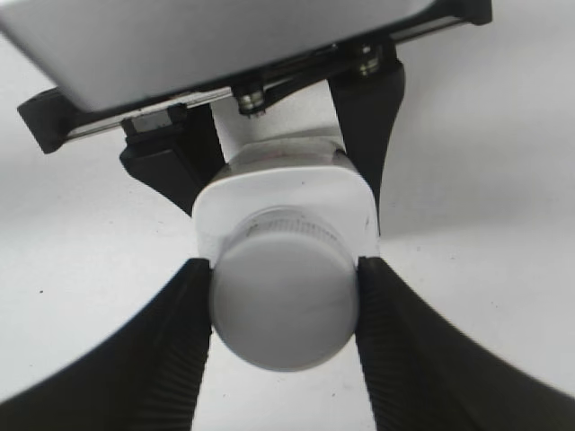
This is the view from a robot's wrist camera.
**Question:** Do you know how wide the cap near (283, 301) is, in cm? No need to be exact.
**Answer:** Something like 4 cm.

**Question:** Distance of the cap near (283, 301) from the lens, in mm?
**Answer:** Looks like 107 mm.

